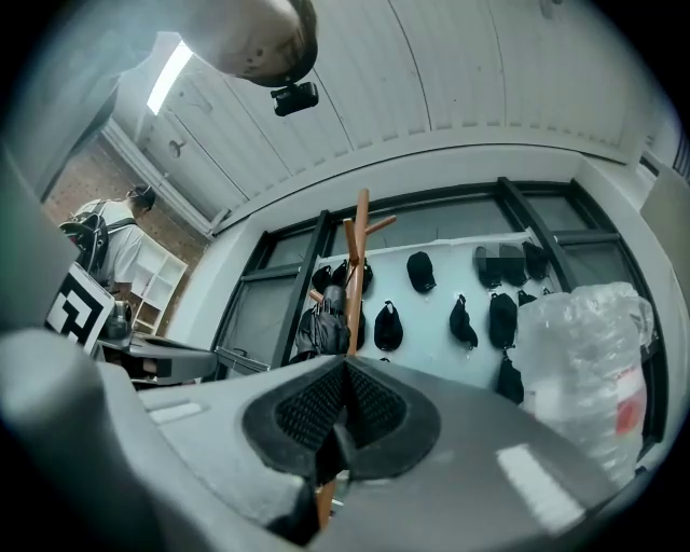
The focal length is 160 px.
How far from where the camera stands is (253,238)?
1.811 meters

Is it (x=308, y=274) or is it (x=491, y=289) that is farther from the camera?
(x=308, y=274)

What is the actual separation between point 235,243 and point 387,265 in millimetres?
1595

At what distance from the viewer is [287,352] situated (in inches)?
36.01

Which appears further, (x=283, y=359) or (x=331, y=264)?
(x=331, y=264)

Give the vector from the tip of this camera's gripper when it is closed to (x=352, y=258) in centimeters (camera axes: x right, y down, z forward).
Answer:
(2.0, -8.8, 21.8)

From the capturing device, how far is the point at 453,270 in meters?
0.849

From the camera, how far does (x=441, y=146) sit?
962 mm

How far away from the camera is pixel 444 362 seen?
63.7 centimetres

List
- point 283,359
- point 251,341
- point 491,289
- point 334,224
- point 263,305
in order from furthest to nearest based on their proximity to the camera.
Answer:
point 334,224, point 263,305, point 251,341, point 283,359, point 491,289

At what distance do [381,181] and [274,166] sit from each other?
1155 mm

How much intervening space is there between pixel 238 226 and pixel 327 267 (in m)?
1.489

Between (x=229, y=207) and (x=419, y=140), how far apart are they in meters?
2.532

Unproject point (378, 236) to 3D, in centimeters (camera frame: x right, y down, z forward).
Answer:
(28.1, -32.9, 133.1)

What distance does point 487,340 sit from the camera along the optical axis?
0.596 meters

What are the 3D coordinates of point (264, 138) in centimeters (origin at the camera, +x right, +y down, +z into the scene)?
(-78.9, -134.5, 122.1)

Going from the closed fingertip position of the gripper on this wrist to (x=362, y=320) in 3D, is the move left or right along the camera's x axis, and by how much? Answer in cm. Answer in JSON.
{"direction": "right", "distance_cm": 10.3}

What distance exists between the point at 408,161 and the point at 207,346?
2338mm

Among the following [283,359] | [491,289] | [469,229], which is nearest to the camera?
[491,289]

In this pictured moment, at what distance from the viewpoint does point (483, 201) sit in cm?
107.8

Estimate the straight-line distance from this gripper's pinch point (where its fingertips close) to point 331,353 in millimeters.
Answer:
120

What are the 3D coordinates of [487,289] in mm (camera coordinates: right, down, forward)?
(759, 72, 708)

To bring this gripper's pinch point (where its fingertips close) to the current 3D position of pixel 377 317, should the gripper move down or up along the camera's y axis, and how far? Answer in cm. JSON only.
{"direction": "down", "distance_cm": 17.2}

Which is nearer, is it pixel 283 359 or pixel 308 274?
pixel 283 359

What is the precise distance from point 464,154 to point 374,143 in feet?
2.477

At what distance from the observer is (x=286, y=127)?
113.8cm

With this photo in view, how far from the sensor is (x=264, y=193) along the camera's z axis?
174.8 centimetres
